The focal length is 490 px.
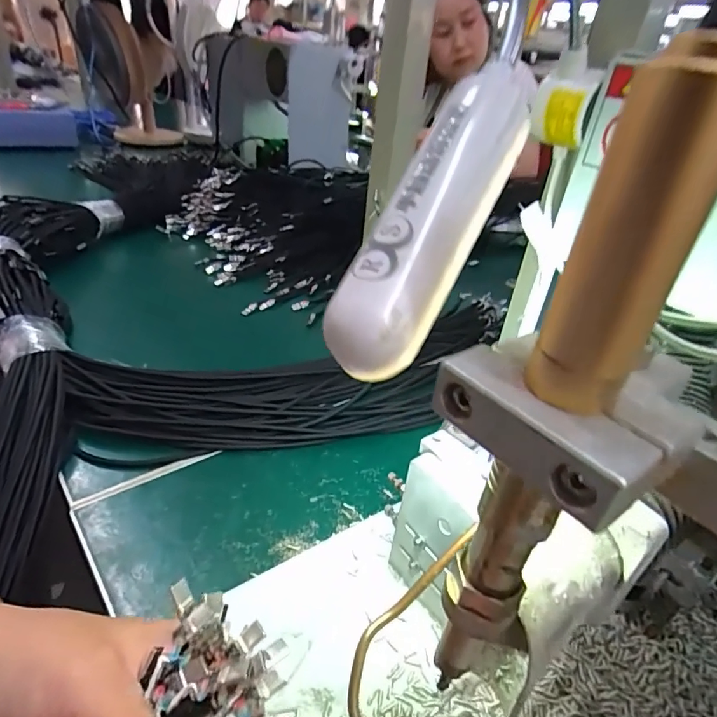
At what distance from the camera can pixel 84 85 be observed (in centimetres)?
233.5

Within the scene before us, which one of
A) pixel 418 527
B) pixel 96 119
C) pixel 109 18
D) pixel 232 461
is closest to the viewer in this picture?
pixel 418 527

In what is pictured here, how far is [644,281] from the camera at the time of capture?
0.077m

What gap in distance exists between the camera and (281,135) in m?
1.111

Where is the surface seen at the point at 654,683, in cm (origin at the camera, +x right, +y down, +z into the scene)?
(15.0, 16.5, 24.7)

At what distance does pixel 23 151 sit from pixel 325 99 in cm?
75.7

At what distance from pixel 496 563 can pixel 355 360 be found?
0.059 meters

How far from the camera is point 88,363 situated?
1.315ft

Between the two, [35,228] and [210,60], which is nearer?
[35,228]

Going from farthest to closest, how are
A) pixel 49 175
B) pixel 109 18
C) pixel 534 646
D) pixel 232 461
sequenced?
1. pixel 109 18
2. pixel 49 175
3. pixel 232 461
4. pixel 534 646

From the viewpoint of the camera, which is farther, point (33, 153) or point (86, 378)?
point (33, 153)

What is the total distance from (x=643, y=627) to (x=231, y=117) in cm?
131.1

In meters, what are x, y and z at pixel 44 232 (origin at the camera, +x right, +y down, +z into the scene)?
(-0.383, -0.153, 0.594)

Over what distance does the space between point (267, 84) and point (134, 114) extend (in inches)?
21.39

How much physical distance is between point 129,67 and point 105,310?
3.087ft

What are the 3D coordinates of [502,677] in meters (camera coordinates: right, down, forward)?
(0.051, 0.113, 0.172)

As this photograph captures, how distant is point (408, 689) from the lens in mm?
234

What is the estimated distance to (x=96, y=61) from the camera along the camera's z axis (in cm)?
127.4

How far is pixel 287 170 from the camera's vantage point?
0.980 meters

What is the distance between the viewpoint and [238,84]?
112.7 centimetres

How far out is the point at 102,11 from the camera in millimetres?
1206

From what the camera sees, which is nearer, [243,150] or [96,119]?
[243,150]

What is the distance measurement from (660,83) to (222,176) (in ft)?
2.991
